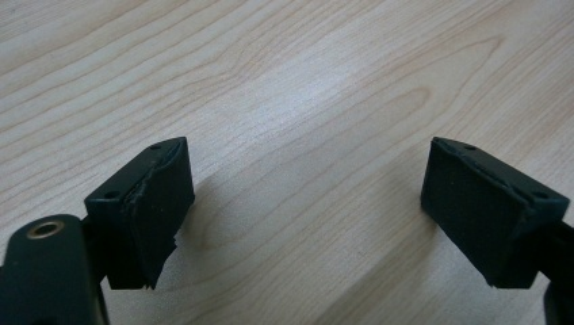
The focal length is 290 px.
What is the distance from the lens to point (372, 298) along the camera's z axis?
9.3cm

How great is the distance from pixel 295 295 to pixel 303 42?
104 mm

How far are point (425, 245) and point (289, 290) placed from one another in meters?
0.048

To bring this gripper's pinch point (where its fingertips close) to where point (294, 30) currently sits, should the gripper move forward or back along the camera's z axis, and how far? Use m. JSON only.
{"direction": "forward", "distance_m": 0.023}

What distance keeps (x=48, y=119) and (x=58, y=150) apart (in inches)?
0.63

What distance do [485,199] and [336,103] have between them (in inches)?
2.55

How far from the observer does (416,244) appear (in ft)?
0.325

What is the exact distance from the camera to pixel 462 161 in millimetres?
77

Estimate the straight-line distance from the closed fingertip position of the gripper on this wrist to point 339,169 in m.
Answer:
0.010

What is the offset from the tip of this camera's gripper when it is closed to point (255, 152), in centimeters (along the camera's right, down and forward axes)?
(-2.2, -0.6, -0.1)

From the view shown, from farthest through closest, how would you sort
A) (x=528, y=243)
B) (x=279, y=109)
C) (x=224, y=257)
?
(x=279, y=109) → (x=224, y=257) → (x=528, y=243)

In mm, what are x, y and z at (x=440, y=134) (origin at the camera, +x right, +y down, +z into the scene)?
(60, -11, 115)

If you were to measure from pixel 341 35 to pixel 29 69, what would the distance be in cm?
13.7

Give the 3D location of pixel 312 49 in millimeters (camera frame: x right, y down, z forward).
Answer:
(11, -50, 130)

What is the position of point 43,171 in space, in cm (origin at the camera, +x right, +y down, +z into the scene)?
(-8.9, 0.3, 10.6)

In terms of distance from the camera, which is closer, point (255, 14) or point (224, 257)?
point (224, 257)

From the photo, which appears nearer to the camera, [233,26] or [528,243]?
[528,243]

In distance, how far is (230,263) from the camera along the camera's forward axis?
0.316 feet

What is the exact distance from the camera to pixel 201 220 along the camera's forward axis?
10.1 cm

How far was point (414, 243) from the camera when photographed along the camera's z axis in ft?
0.325

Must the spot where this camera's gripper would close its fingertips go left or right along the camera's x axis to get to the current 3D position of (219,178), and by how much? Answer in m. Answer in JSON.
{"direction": "left", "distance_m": 0.034}

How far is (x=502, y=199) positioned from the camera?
0.066 m

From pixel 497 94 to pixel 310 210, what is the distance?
9.3 centimetres

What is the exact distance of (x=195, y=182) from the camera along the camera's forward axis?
0.108m

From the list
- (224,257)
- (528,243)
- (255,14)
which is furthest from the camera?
(255,14)

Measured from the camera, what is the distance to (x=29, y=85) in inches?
4.77

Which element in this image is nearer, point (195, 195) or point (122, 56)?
point (195, 195)
